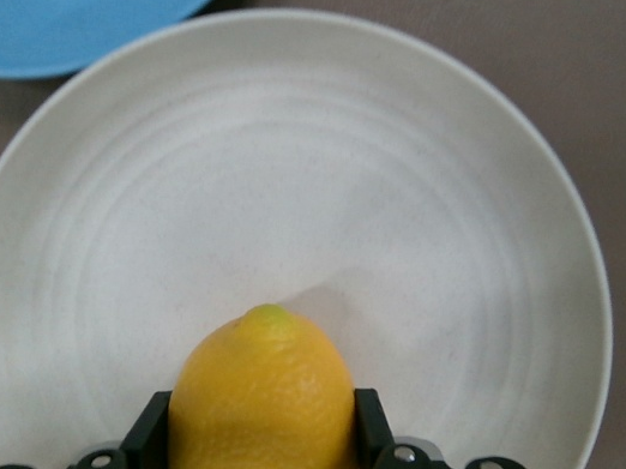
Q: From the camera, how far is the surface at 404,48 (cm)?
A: 14.6 cm
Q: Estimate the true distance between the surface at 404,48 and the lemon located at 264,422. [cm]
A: 11.8 cm
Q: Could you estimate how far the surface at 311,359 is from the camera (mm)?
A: 135 mm
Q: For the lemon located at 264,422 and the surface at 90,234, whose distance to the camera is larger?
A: the surface at 90,234
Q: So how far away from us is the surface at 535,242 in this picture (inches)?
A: 6.2 in
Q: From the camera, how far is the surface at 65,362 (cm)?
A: 16.7 cm
